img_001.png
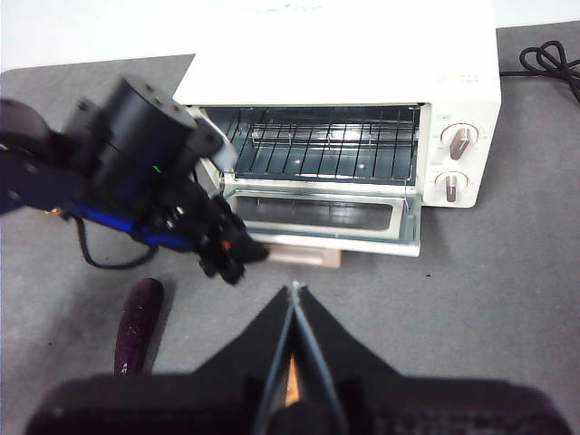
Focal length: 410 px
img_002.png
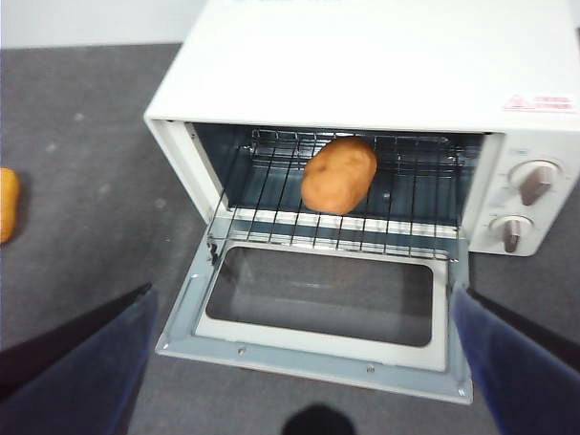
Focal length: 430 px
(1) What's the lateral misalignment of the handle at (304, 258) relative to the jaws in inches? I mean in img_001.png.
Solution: 0.4 inches to the right
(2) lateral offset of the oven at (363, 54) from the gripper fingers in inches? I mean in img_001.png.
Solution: 3.0 inches to the right
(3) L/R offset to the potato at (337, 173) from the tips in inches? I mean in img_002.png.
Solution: 0.9 inches to the right
